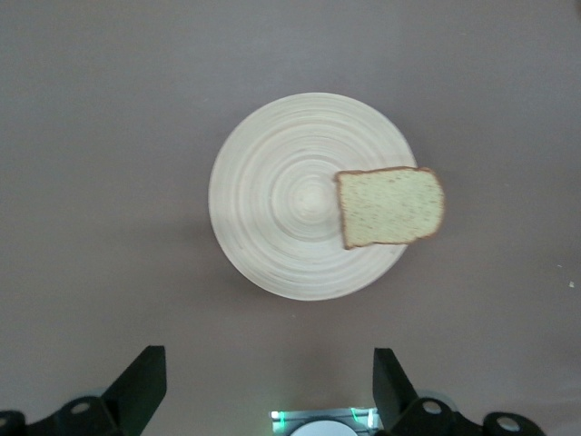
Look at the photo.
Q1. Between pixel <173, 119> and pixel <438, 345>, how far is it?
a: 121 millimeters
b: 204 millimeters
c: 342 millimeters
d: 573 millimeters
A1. d

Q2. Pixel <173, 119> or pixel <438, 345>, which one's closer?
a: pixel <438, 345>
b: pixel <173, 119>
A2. b

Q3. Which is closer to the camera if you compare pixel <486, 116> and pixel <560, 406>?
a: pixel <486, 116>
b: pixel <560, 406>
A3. a

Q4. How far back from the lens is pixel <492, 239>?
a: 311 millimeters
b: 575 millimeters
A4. b

